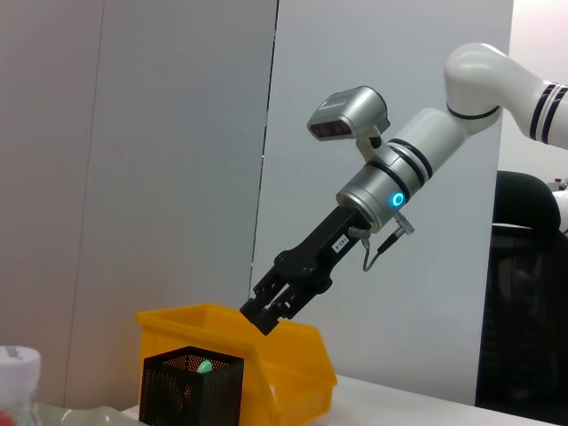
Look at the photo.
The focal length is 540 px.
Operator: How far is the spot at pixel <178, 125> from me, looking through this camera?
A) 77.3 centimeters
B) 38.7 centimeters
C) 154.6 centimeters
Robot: A)
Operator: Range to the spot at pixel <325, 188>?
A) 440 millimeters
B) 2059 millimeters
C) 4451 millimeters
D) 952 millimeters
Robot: D)
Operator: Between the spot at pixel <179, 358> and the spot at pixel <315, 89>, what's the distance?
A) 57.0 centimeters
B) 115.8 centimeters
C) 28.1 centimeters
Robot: A)
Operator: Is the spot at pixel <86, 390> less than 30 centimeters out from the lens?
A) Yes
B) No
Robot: B)
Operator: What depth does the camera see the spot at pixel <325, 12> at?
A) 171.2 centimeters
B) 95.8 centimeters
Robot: B)
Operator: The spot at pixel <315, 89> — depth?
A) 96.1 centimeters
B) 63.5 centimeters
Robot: A)
